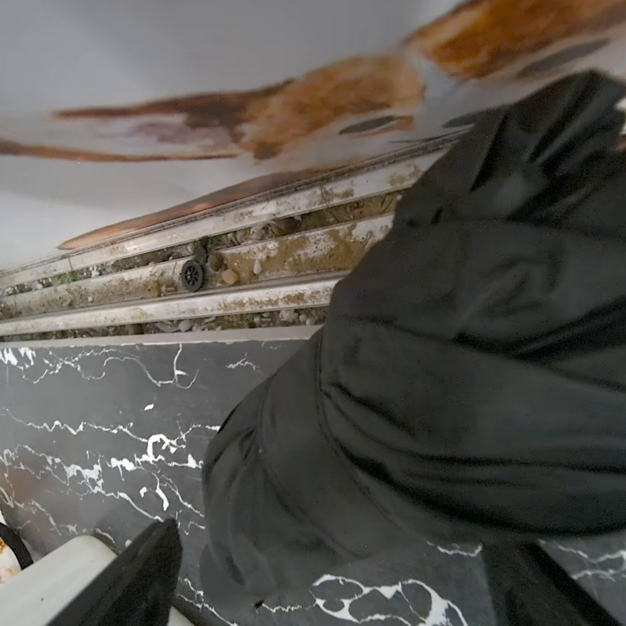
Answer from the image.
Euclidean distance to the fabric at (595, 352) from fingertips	7.3 centimeters
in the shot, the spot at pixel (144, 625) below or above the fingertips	below
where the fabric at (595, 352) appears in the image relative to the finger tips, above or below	above
